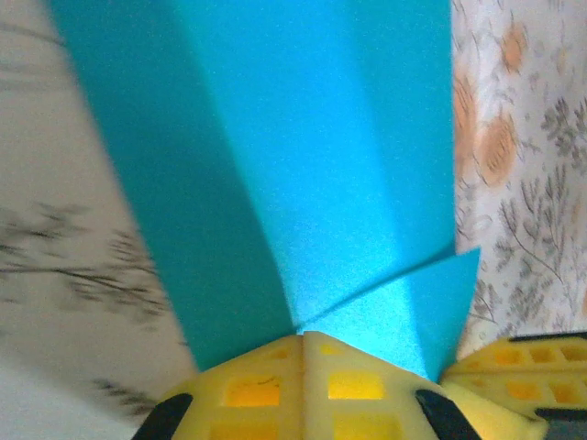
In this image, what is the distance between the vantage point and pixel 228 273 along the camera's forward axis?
0.078 m

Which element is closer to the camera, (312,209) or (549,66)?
(312,209)

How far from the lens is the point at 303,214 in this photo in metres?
0.087

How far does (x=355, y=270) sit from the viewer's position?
0.334 ft

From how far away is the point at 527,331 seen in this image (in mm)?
205

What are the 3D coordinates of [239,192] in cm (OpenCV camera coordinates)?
(-1.2, -0.6, 7.6)

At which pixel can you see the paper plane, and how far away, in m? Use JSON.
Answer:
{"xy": [312, 165], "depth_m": 0.086}

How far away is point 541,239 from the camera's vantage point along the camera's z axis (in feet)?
0.626

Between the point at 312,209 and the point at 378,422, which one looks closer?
the point at 378,422

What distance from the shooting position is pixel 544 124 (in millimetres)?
164

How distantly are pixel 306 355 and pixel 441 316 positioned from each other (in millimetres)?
83

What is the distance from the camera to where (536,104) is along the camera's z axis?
156mm

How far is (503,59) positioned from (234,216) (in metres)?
0.122

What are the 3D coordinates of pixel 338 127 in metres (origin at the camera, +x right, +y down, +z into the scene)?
(0.011, -0.023, 0.089)

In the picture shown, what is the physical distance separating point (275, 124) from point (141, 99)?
2.8 cm

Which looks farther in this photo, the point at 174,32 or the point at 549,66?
the point at 549,66

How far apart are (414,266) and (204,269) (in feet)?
0.244

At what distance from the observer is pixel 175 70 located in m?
0.064
